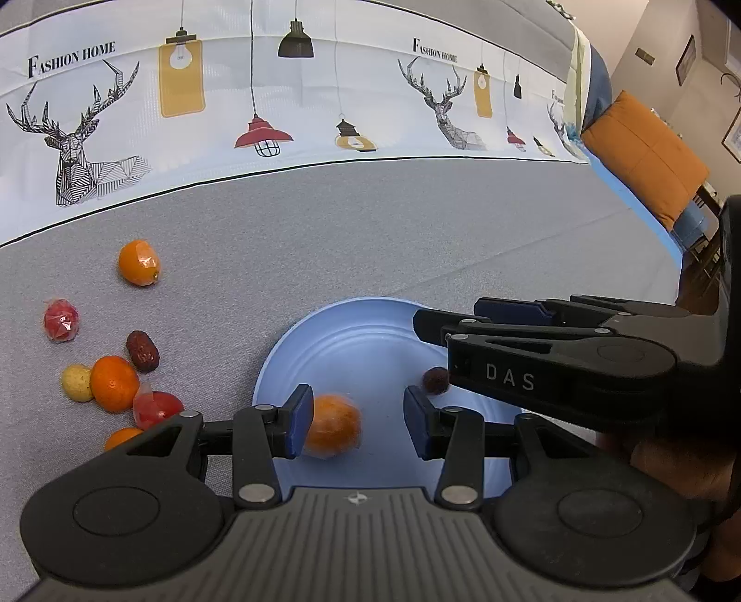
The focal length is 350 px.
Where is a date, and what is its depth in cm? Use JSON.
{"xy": [435, 380], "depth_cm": 25.1}
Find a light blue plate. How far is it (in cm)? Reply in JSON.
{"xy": [351, 334], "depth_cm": 26.1}
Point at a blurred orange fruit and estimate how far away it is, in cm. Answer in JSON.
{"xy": [332, 432], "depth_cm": 18.1}
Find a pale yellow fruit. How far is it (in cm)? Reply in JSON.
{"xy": [77, 381], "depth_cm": 16.4}
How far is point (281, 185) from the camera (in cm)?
36.4
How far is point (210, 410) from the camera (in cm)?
20.6
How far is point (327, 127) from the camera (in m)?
0.452
